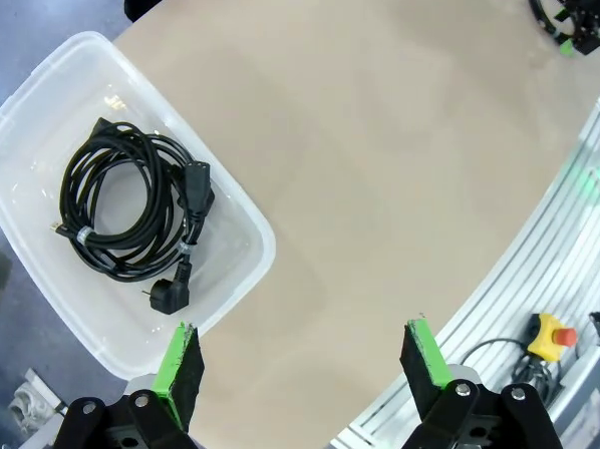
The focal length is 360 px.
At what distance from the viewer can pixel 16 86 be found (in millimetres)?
1235

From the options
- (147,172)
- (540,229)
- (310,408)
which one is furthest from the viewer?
(540,229)

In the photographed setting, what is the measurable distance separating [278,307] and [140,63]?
14.36 inches

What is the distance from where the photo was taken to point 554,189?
2.109 ft

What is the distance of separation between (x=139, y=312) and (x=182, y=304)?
68 mm

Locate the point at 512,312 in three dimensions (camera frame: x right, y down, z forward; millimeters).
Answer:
(420, 170, 621)

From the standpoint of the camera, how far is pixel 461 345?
1.992 ft

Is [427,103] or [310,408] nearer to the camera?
[310,408]

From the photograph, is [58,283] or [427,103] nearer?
[58,283]

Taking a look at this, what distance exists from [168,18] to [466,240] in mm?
510

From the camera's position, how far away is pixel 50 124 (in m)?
0.368

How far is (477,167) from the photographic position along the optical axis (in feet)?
1.520

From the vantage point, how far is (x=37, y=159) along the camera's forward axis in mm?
377

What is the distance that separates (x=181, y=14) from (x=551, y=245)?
79.5cm

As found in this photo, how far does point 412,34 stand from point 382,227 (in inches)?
11.28

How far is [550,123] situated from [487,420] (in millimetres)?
581

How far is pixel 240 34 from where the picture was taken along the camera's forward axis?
43.6cm

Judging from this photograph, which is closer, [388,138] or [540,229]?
[388,138]

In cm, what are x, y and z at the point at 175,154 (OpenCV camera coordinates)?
(-13.4, -7.6, 37.2)

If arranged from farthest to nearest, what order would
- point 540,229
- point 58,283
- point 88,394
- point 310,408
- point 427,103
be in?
point 88,394, point 540,229, point 427,103, point 310,408, point 58,283

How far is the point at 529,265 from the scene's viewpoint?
629mm

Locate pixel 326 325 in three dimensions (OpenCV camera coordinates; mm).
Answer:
(32, 123, 432)

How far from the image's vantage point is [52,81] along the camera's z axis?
0.318 metres
